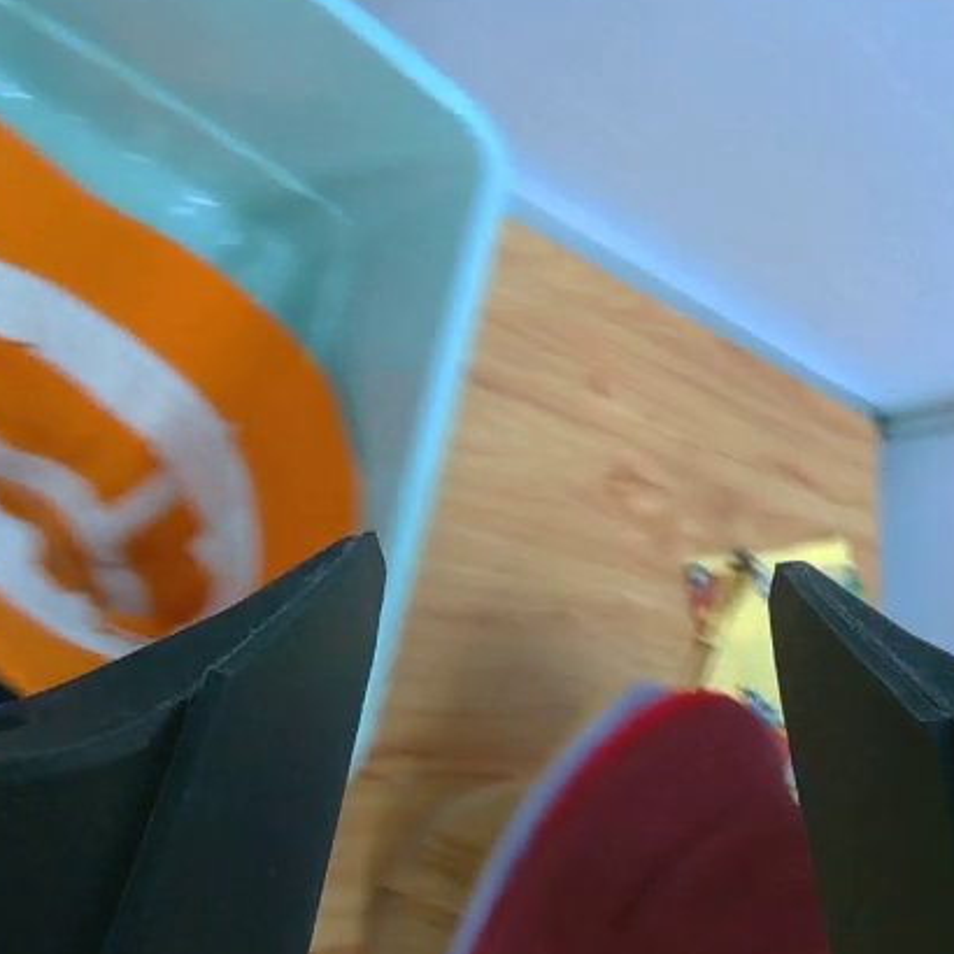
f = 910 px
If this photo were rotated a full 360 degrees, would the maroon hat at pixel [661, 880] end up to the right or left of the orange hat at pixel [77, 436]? right
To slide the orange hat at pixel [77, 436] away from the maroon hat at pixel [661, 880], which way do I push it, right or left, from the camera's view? left
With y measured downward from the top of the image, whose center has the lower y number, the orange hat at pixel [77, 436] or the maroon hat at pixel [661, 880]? the orange hat
